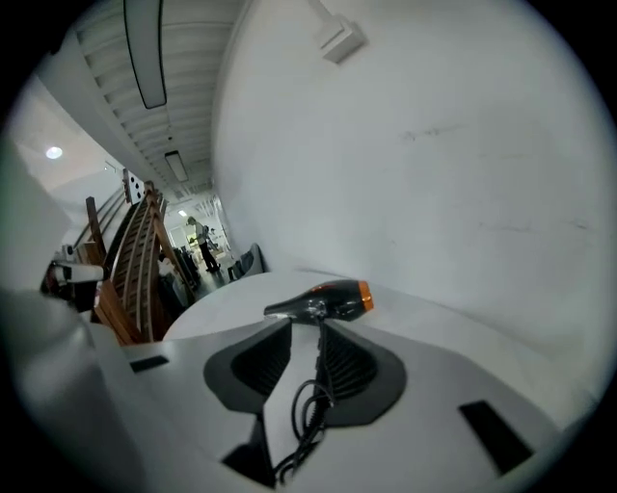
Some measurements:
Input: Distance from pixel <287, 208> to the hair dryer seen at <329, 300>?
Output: approx. 0.43 m
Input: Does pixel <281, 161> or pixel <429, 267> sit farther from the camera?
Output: pixel <281, 161>
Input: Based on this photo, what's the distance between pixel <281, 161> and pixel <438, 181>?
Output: approx. 0.48 m
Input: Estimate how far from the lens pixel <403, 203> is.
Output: approx. 0.23 m
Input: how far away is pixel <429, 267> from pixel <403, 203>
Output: approx. 0.13 m
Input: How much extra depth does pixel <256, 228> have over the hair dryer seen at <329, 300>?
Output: approx. 0.80 m
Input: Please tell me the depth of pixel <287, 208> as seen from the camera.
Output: approx. 0.57 m
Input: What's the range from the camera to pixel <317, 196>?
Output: approx. 0.41 m
